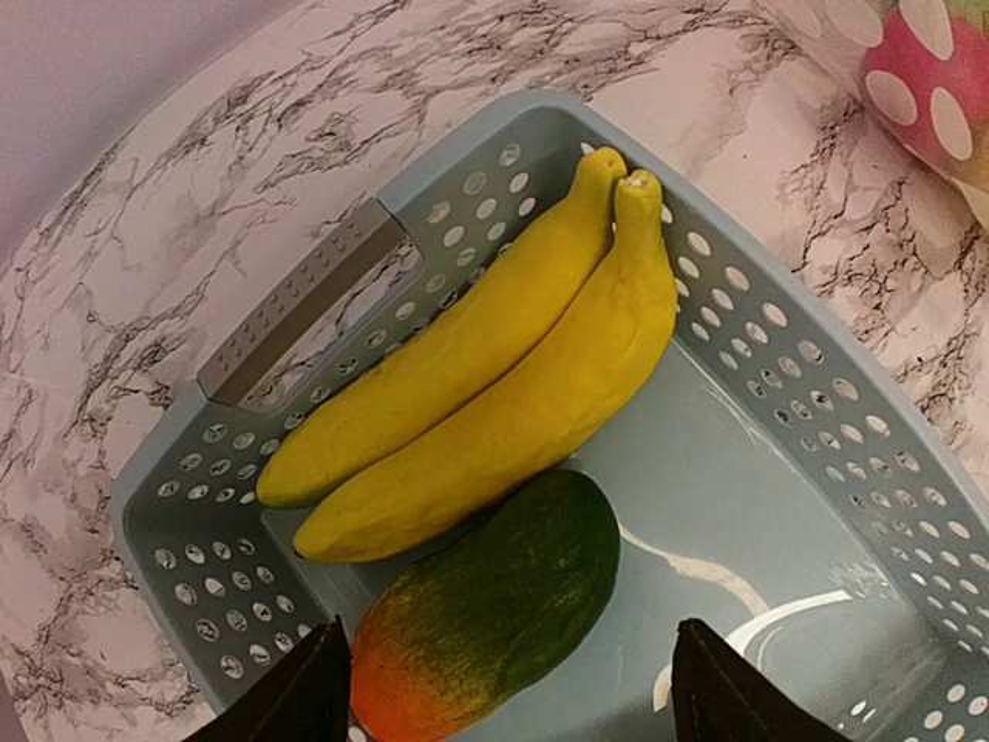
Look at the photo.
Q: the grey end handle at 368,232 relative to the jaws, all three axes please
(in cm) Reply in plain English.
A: 4.0 cm to the left, 6.6 cm up and 8.5 cm forward from the fingertips.
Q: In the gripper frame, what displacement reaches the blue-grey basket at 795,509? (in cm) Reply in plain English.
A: The TCP reaches the blue-grey basket at 795,509 after a tool-frame translation of 11.4 cm to the right, 3.4 cm down and 8.1 cm forward.
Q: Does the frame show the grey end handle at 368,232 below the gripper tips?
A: No.
